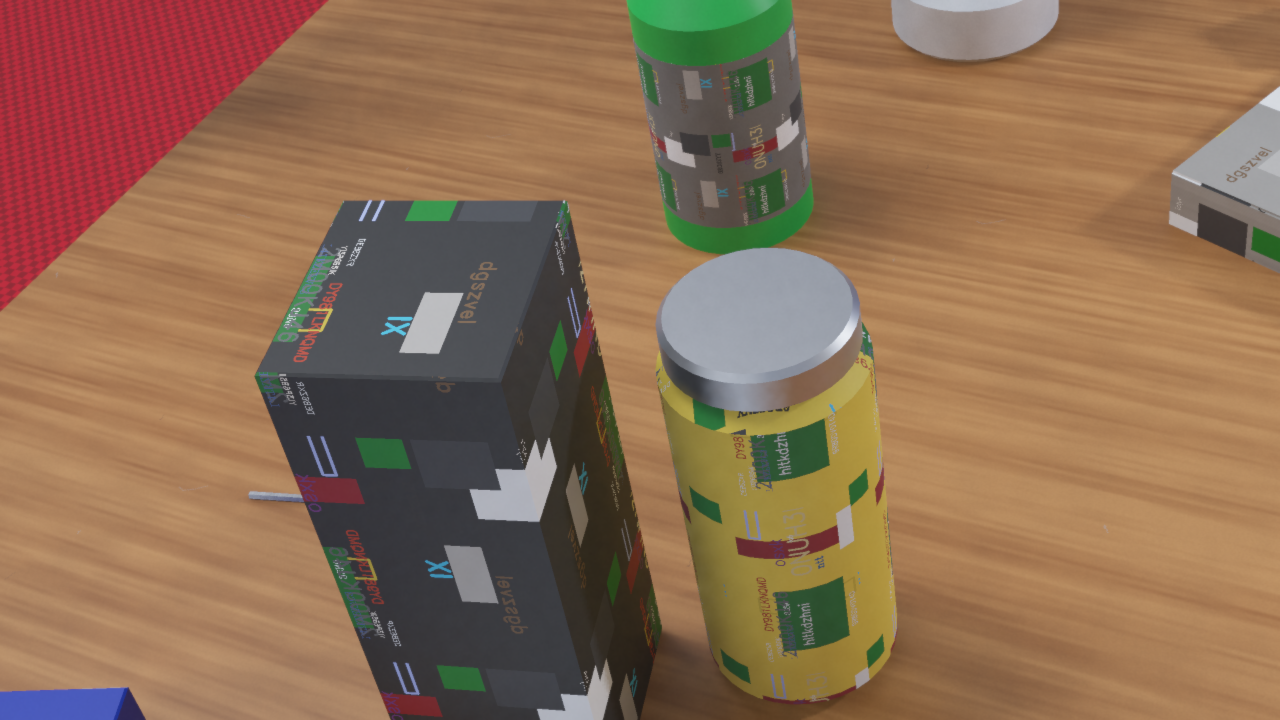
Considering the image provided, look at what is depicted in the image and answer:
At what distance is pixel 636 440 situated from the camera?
2.381 ft

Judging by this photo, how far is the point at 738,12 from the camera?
28.64 inches

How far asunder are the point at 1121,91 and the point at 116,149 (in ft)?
5.573

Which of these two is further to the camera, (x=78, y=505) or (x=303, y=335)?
(x=78, y=505)

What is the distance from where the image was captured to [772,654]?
595mm

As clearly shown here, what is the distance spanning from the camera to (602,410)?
1.861 ft

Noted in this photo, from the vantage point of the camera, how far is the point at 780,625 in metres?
0.584

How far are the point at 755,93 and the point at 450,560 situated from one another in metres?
0.299

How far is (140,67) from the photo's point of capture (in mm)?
2437

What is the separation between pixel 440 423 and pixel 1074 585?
26.3 centimetres

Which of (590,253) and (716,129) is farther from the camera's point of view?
(590,253)

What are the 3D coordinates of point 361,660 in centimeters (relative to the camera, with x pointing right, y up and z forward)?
(-10.1, -10.9, 66.2)

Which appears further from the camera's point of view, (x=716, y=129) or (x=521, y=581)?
(x=716, y=129)

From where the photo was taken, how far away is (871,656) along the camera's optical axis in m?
0.608

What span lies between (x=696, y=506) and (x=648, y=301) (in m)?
0.235

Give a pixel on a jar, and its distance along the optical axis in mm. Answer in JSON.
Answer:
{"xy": [780, 471], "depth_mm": 537}

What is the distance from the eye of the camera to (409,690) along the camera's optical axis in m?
0.574

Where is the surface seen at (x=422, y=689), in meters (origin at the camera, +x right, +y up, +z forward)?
(-0.068, -0.103, 0.573)
